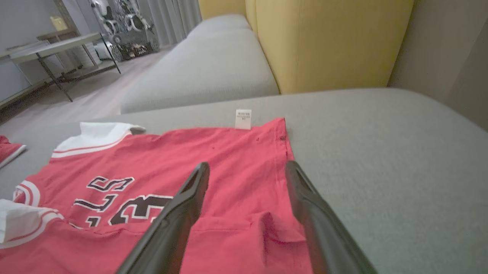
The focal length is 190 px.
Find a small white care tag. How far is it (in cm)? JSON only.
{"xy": [243, 113], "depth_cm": 30.6}
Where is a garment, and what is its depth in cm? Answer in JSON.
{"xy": [116, 172], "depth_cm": 28.1}
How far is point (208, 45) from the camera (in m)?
0.977
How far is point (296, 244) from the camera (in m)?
0.177
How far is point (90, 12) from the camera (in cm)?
295.0
